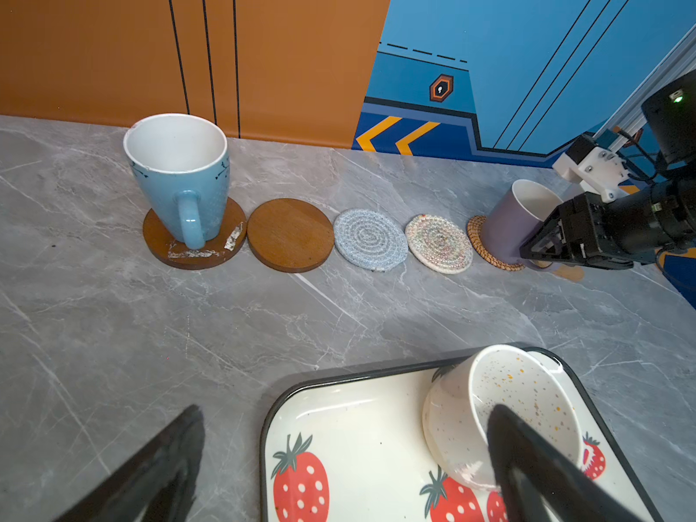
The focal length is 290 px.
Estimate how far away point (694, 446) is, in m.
0.347
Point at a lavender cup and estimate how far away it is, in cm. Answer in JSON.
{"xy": [505, 221], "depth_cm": 40.8}
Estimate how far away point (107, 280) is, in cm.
29.2
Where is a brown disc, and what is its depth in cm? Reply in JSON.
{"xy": [161, 243], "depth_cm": 31.7}
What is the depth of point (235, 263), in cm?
33.9
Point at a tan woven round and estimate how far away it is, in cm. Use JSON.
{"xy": [477, 234], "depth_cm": 46.8}
